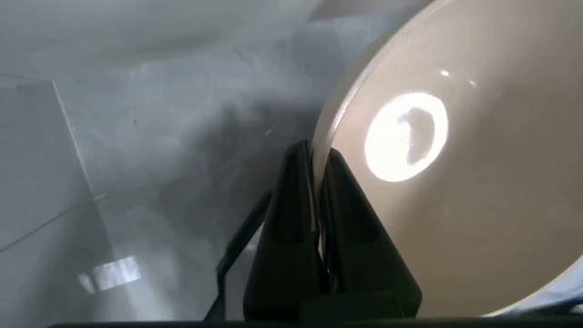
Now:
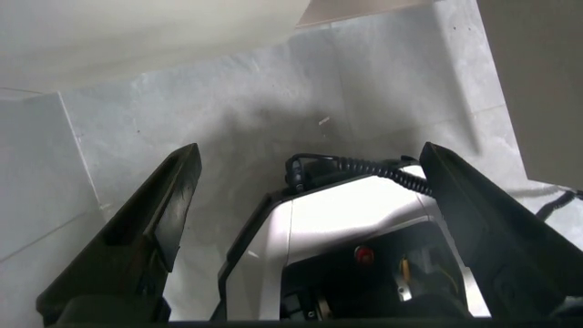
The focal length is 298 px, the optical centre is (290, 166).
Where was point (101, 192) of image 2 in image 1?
[95, 183]
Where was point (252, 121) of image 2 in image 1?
[251, 115]
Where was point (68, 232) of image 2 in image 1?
[63, 224]
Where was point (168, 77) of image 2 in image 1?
[168, 68]
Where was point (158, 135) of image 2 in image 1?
[155, 126]
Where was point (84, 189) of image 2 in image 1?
[78, 180]
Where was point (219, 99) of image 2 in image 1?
[219, 93]
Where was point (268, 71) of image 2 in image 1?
[269, 66]
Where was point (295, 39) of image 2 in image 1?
[297, 35]
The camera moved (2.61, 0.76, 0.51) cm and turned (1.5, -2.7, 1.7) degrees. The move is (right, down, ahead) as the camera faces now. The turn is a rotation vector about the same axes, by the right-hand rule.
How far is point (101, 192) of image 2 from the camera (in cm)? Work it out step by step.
In image 1: (95, 183)
Lens distortion: small
With the camera's turn undone = (95, 183) rotated by (-1.5, 2.7, -1.7) degrees = (115, 196)
Shift in x = 115 - 101 = 14 px
Pixels from centre = 115 - 290 = -175 px
Depth = (focal length * move right - pixels from centre * move ahead) / shift = (298 * 2.61 - (-175) * 0.51) / 14 = (777.78 - (-89.25)) / 14 = 867.03 / 14 = 61.9 cm
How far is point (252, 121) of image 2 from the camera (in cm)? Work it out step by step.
In image 1: (251, 115)
Lens distortion: small
With the camera's turn undone = (251, 115) rotated by (-1.5, 2.7, -1.7) degrees = (264, 124)
Shift in x = 264 - 252 = 12 px
Pixels from centre = 264 - 290 = -26 px
Depth = (focal length * move right - pixels from centre * move ahead) / shift = (298 * 2.61 - (-26) * 0.51) / 12 = (777.78 - (-13.26)) / 12 = 791.04 / 12 = 65.9 cm
